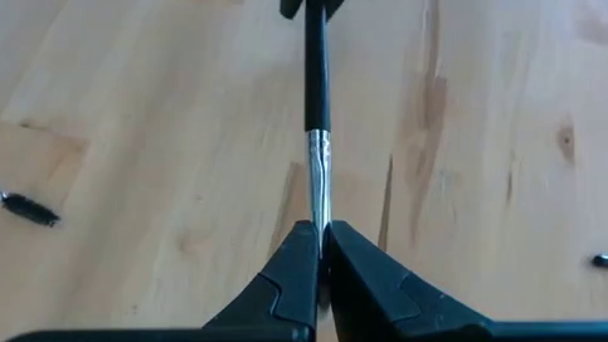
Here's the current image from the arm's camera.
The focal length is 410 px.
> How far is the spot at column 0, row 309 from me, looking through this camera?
5.9 inches.
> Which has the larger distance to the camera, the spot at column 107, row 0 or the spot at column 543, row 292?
The spot at column 107, row 0.
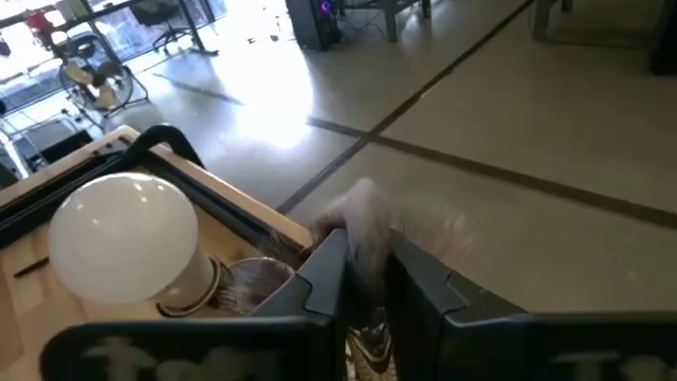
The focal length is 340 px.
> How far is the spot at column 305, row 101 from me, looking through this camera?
97.4 inches.
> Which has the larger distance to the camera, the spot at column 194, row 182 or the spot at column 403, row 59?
The spot at column 403, row 59.
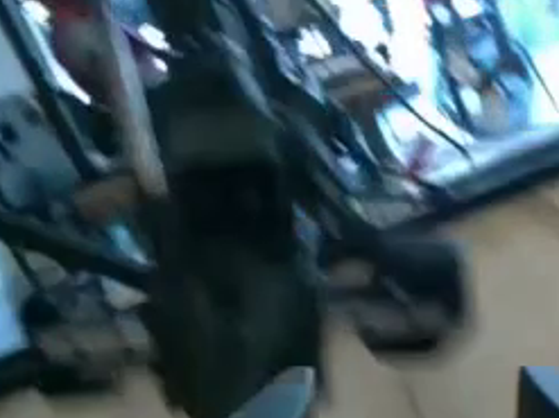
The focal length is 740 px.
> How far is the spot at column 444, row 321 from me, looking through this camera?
11.6 inches.
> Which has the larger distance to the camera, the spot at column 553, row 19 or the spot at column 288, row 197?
The spot at column 553, row 19.
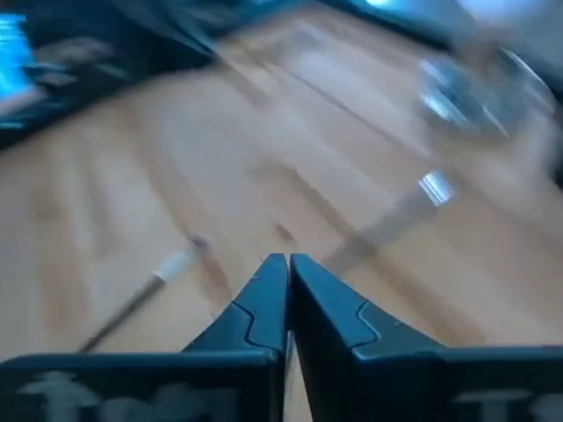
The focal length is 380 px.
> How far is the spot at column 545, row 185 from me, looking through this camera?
12.2 inches.
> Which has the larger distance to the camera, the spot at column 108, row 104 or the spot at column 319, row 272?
The spot at column 108, row 104.
